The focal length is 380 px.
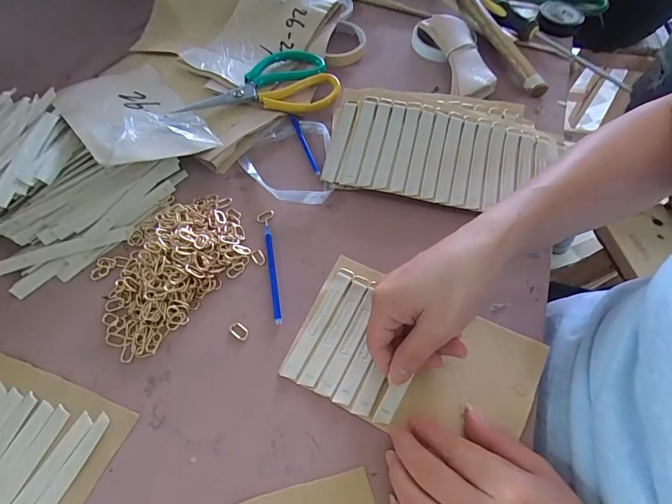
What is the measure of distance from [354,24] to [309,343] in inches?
17.87

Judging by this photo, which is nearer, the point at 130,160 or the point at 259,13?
the point at 130,160

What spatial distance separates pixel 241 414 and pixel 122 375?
10.1cm

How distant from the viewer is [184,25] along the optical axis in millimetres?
511

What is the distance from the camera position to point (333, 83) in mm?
468

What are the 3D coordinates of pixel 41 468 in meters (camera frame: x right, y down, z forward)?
(-0.205, 0.151, 0.262)

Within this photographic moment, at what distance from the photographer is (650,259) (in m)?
0.65

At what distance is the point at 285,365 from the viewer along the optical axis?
0.30 metres

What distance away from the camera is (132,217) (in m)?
0.36

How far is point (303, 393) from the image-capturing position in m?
0.29

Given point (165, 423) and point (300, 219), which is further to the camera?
point (300, 219)

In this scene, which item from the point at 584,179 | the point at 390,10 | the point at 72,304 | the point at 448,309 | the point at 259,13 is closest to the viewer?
the point at 448,309

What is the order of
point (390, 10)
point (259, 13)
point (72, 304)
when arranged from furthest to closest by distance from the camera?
point (390, 10), point (259, 13), point (72, 304)

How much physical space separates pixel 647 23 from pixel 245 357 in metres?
1.10

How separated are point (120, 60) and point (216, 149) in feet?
0.72

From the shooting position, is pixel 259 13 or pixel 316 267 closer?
pixel 316 267

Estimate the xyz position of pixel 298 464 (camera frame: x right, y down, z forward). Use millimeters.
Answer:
(-27, 152, 269)

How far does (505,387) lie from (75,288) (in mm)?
374

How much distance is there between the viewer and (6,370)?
294 mm

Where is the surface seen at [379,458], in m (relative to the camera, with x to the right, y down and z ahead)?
(0.031, 0.148, 0.269)

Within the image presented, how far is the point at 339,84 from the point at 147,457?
42.6cm

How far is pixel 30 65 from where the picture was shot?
44.1cm

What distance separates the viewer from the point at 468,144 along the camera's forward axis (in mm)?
391
